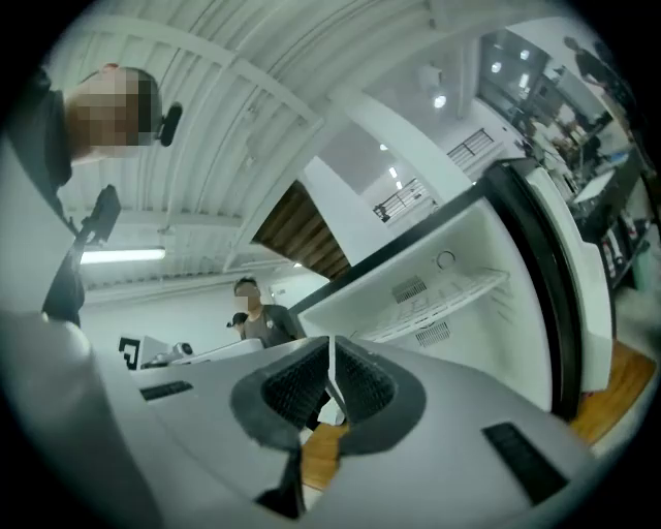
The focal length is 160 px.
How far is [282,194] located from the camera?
6.245 feet

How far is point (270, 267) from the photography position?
3.39 meters

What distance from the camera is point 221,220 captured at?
1892mm

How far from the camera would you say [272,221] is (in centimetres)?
234.0

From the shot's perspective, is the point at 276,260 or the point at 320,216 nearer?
the point at 320,216

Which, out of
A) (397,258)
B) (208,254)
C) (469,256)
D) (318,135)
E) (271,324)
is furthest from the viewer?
(208,254)

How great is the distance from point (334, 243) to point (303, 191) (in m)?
1.12

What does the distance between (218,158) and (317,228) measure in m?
1.77

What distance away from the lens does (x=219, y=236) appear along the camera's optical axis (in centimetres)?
219.3

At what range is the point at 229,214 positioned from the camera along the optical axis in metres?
2.00

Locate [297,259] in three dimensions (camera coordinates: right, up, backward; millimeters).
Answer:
(-630, 30, -3097)

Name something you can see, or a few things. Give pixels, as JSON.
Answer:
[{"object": "white wire shelf", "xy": [444, 300]}]

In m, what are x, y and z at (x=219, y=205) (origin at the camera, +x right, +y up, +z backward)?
(-1.464, 0.751, -1.765)

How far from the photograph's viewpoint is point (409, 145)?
855 mm

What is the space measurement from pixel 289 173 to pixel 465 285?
1914 millimetres

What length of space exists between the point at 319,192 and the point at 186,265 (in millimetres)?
2646

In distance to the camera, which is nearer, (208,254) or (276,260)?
(208,254)

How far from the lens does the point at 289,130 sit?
141.1 cm
